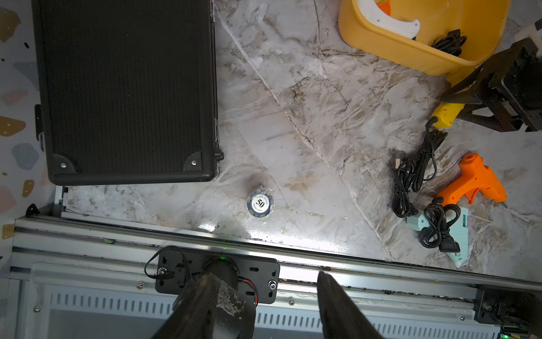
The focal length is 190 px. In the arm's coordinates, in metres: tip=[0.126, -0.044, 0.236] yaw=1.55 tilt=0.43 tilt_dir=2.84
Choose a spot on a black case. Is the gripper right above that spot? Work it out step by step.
Black case: at (127, 54)
Spot straight below the gripper: (251, 205)
Error right in the picture ~ -0.152 m
Error up in the picture ~ 0.184 m
Picture right, in the arm's axes = (cos(yaw), sin(yaw)) = (cos(1.55), sin(1.55)) = (0.021, 1.000)
Picture up, in the arm's axes = (-sin(yaw), cos(yaw)) = (-1.000, 0.021)
Move = error right * picture right + error up * picture up = -0.152 * (0.021, 1.000) + 0.184 * (-1.000, 0.021) = (-0.187, -0.148) m
New position = tip + move = (0.126, -0.044) + (-0.187, -0.148) = (-0.061, -0.192) m
Distance to move = sqrt((-0.187)**2 + (-0.148)**2) = 0.238 m
Lined up (within 0.02 m)? 0.238 >= 0.02, so no
